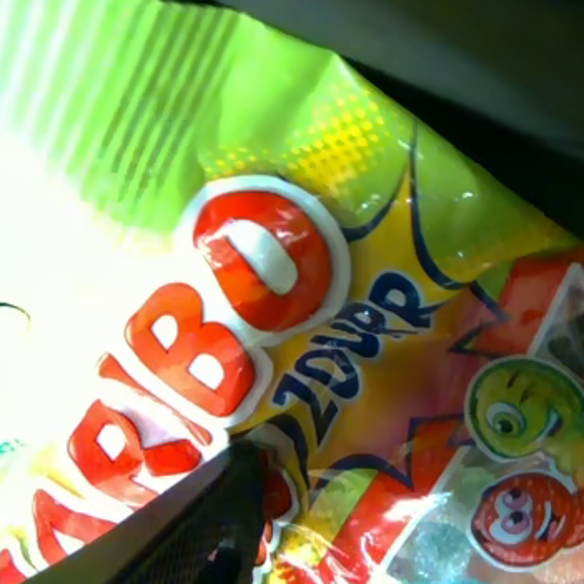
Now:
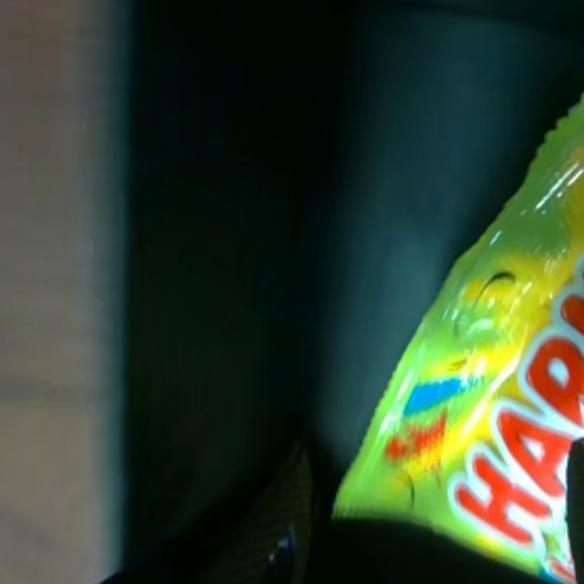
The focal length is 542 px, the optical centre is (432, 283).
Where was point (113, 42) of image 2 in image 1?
out of view
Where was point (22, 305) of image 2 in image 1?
out of view
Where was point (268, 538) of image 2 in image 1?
on the gripper
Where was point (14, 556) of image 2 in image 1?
out of view
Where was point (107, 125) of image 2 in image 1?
out of view
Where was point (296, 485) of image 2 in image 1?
on the gripper
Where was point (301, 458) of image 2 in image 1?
on the gripper
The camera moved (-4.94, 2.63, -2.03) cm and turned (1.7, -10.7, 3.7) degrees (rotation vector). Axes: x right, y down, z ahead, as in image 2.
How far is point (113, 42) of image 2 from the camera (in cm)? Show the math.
Same point in image 1: out of view, so can't triangulate
Depth by eye ≈ 12.9 cm
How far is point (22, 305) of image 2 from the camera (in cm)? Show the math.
Same point in image 1: out of view, so can't triangulate
Depth by eye ≈ 15.4 cm
